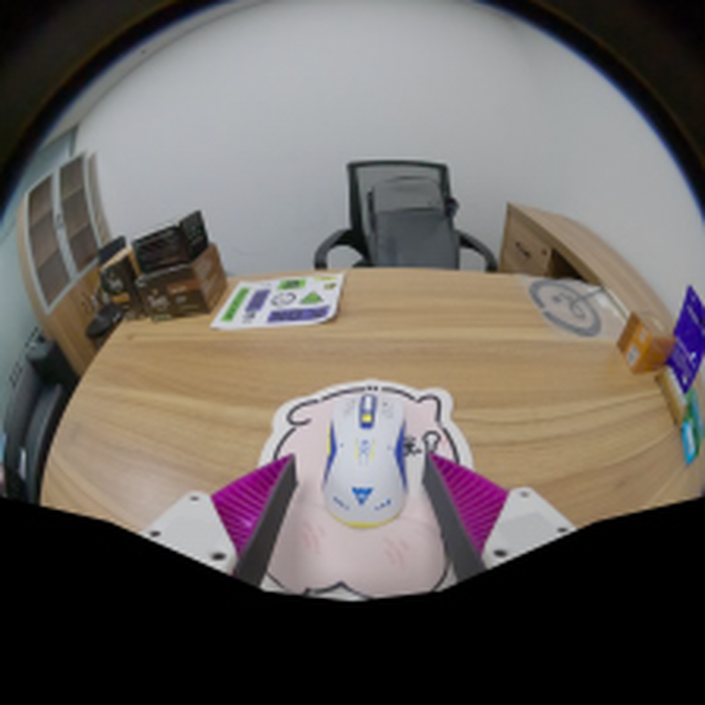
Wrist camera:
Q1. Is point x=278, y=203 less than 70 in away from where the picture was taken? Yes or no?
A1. yes

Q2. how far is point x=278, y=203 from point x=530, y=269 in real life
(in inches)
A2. 52.8 in

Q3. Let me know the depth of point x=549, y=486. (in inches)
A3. 7.0 in

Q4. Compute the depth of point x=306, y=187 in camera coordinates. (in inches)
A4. 51.9 in

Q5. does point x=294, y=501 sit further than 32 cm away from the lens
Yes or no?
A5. no

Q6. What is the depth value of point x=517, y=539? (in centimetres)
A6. 6.1 cm

